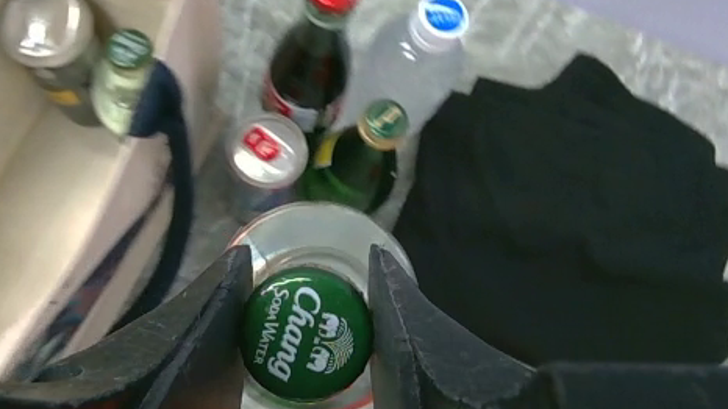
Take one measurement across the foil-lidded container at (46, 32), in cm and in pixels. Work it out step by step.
Actual size ≈ 5.3 cm
Edges: (35, 79), (94, 22)
Size in the image = sqrt((94 - 35)^2 + (79 - 22)^2) = 82 px
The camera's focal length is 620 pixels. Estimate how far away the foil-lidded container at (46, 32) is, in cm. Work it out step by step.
Depth = focal length * actual size / size in the image = 620 * 5.3 / 82 = 40.1 cm
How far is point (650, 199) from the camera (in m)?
0.544
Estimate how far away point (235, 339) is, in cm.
13.1
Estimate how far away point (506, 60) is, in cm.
60.3
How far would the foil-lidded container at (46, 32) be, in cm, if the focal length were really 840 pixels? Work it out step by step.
Depth = focal length * actual size / size in the image = 840 * 5.3 / 82 = 54.3 cm
